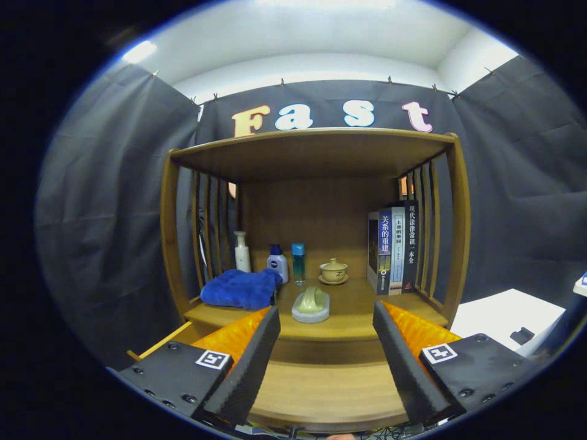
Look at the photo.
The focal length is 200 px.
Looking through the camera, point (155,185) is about 104 cm away.
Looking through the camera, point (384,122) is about 119 cm away.
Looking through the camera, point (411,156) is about 39 cm away.
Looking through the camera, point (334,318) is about 38 cm away.
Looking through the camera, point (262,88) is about 141 cm away.
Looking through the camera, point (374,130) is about 30 cm away.
